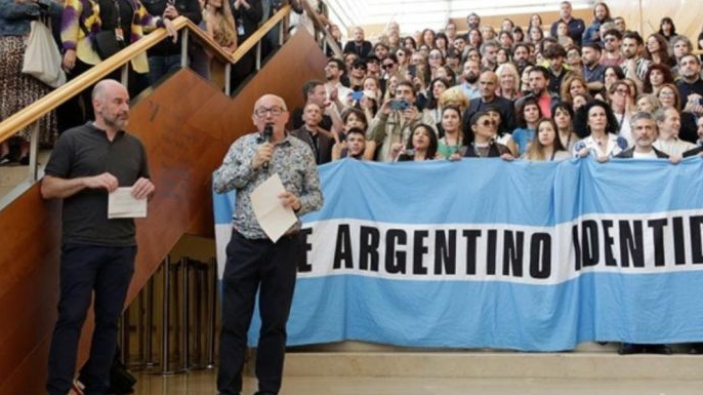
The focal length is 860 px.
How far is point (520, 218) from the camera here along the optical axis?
6672 millimetres

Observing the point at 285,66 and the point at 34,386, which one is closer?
the point at 34,386

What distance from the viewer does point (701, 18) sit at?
14.0 meters

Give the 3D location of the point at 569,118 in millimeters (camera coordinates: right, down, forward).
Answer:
(1889, -685, 7440)

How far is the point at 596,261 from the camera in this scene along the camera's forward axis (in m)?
6.47

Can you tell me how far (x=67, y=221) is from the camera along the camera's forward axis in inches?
174

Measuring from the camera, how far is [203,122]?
22.3ft

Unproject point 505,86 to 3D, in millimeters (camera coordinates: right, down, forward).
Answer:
(1632, -1172, 9062)

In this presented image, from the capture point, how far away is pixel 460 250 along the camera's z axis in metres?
6.67

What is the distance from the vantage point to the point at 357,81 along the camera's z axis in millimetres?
11261

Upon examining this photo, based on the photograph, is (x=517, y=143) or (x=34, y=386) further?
(x=517, y=143)

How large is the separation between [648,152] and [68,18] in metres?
4.42

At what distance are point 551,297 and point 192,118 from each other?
9.99 feet

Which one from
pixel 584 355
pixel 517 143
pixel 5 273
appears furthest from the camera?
pixel 517 143

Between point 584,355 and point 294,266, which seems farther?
point 584,355

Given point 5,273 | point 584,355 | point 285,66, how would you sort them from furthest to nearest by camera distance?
point 285,66 → point 584,355 → point 5,273

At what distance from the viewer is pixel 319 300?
6.72 metres

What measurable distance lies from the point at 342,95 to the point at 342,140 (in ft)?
6.23

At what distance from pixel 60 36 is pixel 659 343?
4.71m

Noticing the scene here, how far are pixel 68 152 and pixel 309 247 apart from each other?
2714mm

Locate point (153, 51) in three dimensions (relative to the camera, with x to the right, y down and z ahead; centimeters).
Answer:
(-153, -112, 659)

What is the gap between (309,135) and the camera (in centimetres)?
783

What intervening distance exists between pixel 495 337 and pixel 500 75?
3524 mm
